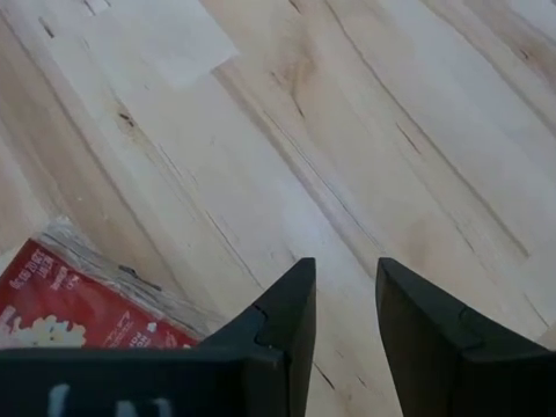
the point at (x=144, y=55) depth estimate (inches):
8.7
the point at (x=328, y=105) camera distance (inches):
8.1
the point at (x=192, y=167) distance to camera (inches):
7.8
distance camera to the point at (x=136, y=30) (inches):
8.8
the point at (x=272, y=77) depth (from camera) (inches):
8.3
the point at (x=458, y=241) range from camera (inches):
7.1
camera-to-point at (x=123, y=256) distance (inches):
7.4
